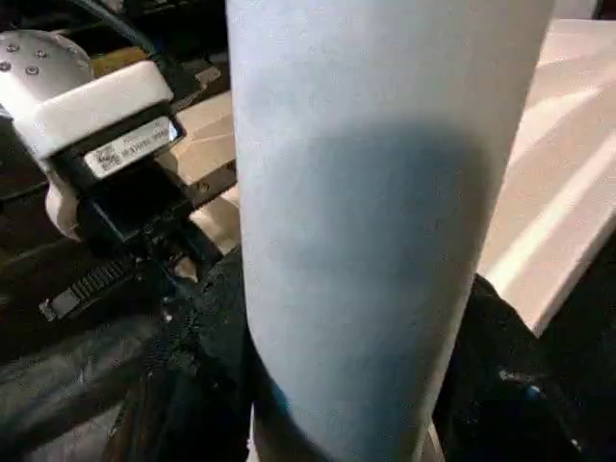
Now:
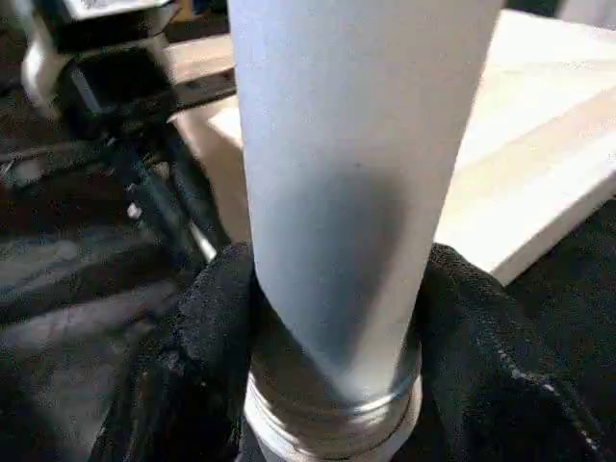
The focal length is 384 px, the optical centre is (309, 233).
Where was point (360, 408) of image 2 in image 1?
out of view
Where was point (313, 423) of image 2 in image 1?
out of view
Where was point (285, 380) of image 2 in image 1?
out of view
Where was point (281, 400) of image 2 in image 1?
out of view
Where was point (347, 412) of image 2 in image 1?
out of view
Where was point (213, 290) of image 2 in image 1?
on the gripper
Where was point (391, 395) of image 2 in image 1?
out of view
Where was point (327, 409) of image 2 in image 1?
out of view
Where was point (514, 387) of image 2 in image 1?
on the gripper
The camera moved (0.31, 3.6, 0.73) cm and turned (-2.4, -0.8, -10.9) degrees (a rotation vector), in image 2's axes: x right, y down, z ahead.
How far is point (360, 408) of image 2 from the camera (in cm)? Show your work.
Match in image 1: out of view, so can't triangulate
Estimated depth ≈ 9.5 cm
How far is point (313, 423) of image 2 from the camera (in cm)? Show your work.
Match in image 1: out of view, so can't triangulate
Estimated depth ≈ 9.7 cm
